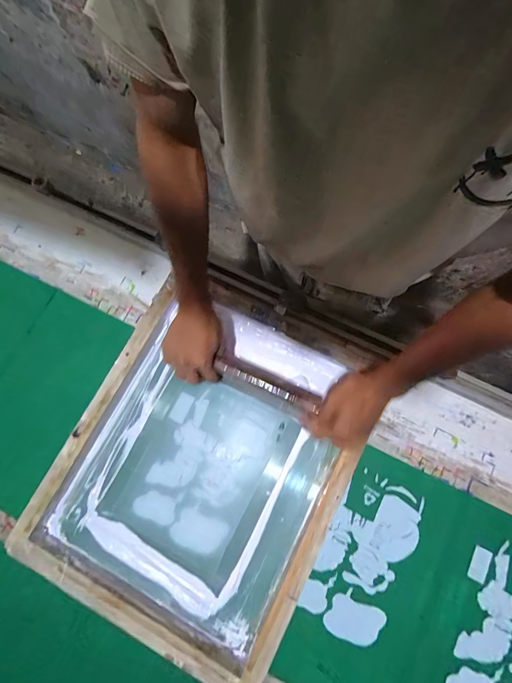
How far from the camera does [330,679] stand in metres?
0.546

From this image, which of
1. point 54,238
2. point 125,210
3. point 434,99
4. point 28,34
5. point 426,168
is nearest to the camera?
point 434,99

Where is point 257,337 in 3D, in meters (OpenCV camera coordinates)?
(0.003, -0.010, 0.625)

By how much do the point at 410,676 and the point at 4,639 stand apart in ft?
3.077

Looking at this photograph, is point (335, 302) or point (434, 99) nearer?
point (434, 99)

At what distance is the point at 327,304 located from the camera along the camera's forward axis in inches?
23.99

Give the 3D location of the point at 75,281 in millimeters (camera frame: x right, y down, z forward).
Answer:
(-369, -127, 686)

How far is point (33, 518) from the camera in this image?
1.893 ft

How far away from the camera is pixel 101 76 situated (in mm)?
982

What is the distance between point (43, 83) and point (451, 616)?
2065mm

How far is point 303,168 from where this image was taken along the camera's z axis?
0.893ft

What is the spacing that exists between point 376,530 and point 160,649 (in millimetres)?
385

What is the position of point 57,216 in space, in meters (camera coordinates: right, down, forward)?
(-0.437, -0.278, 0.728)

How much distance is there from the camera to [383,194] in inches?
9.88

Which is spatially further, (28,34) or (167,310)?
(28,34)

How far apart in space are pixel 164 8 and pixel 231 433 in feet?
1.865

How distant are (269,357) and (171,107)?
0.418 m

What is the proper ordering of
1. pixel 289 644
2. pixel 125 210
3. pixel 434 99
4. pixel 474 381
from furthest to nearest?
1. pixel 125 210
2. pixel 474 381
3. pixel 289 644
4. pixel 434 99

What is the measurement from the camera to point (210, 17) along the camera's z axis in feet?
0.660

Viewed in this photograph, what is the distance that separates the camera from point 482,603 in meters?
0.567

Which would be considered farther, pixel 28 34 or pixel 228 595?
pixel 28 34

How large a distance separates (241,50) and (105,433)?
619 mm

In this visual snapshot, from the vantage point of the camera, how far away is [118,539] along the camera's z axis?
59.5cm
